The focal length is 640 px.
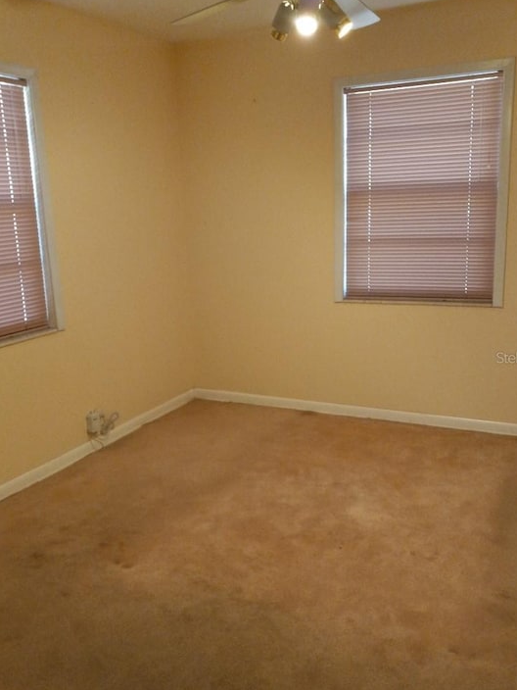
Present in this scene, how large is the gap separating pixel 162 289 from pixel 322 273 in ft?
3.90

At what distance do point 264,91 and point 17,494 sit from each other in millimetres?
3083

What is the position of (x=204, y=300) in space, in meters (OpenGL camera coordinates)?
(-0.43, 0.35, -5.06)

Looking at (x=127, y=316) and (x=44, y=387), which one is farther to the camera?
(x=127, y=316)

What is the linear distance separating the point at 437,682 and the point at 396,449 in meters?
2.01

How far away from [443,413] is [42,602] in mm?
2856

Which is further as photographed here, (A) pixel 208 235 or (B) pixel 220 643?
(A) pixel 208 235

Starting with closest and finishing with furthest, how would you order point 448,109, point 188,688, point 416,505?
1. point 188,688
2. point 416,505
3. point 448,109

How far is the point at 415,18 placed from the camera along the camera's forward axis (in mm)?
3952

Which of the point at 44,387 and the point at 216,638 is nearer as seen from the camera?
the point at 216,638

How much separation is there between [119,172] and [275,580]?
2.82 m

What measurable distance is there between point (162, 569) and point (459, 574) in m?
1.26

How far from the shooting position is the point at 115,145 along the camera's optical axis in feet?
13.7

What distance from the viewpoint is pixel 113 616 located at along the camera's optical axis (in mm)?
2451

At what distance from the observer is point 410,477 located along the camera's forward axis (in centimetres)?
361

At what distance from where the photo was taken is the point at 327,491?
11.4ft

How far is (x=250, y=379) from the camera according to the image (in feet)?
16.4

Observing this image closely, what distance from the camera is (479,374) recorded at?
4.21 meters

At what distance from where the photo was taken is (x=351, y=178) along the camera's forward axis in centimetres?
436

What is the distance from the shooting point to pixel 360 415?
4.63 m

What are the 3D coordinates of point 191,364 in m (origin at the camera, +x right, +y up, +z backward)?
(-0.54, -0.15, -5.17)

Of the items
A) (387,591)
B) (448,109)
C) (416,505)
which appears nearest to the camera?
(387,591)

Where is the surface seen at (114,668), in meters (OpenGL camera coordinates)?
(-0.50, -1.11, -2.18)
